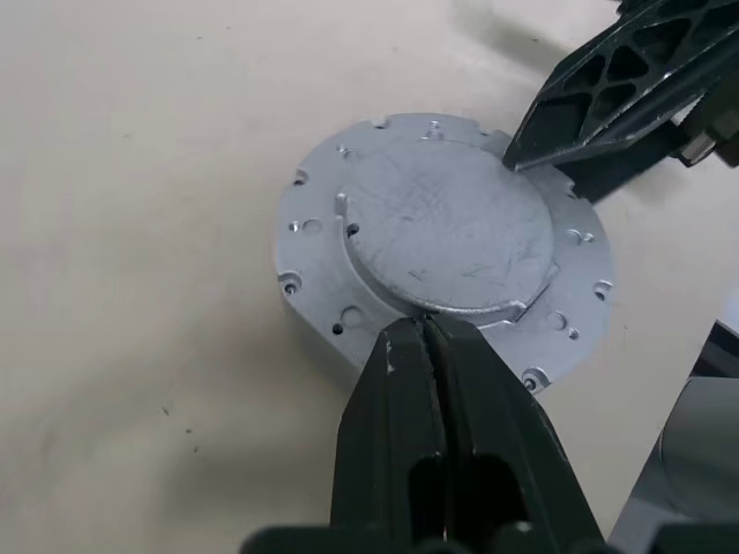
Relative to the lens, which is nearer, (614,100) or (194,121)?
(614,100)

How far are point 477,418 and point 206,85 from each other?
0.18 meters

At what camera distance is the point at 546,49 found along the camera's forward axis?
252mm

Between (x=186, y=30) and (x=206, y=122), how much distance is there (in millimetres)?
61

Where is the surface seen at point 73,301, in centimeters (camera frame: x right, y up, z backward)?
(-8.9, -0.7, -13.2)

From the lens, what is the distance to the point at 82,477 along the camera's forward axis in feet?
0.37

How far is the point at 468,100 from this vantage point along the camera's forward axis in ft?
0.70

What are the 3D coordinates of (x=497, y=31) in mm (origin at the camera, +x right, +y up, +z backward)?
(69, 139, -251)

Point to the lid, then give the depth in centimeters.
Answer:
(446, 224), 12.0 centimeters

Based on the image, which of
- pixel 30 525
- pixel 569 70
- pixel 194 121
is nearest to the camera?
pixel 30 525

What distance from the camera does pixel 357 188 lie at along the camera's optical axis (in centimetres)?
12.4

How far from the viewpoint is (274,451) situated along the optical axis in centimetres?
12.2

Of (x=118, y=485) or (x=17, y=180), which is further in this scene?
(x=17, y=180)

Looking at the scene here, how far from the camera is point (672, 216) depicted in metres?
0.20

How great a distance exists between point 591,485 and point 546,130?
10.8 cm

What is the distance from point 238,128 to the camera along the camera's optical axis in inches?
6.98

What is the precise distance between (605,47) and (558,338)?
0.08 metres

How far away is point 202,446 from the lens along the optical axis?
120 millimetres
